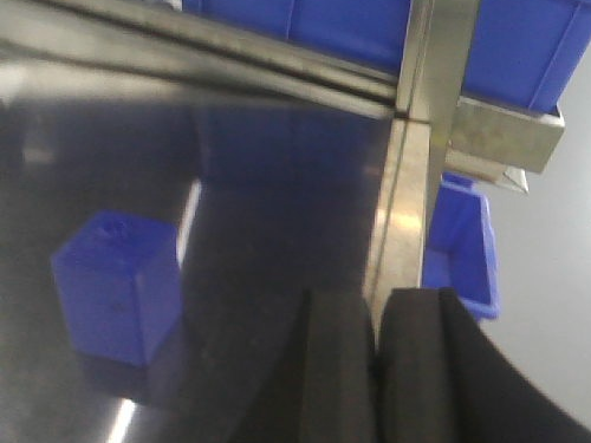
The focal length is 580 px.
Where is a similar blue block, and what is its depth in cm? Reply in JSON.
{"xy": [116, 269], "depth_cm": 29.7}
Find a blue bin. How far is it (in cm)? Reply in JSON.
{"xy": [461, 254], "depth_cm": 132.2}
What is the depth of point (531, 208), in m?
1.85
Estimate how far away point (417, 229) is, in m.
0.47
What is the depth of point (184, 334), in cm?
35.4
